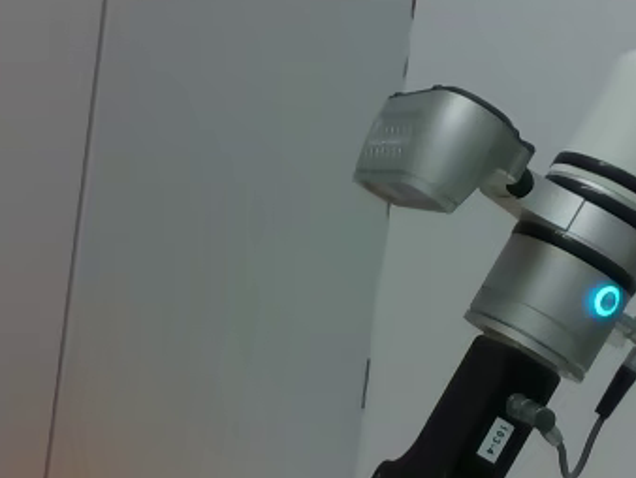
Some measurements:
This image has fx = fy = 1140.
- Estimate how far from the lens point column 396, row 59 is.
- ~97.5 cm
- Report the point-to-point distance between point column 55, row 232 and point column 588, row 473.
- ~49.8 cm
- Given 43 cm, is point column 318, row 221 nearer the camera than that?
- no
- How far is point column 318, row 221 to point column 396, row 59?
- ~17.9 cm
